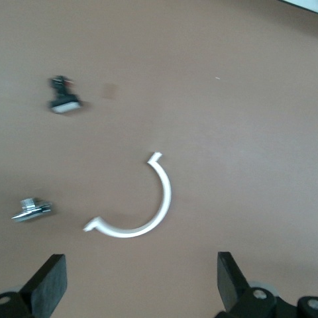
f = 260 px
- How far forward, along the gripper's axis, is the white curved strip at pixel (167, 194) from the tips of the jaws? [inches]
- 12.9 in
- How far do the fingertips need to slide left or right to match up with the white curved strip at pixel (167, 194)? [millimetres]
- right 25 mm
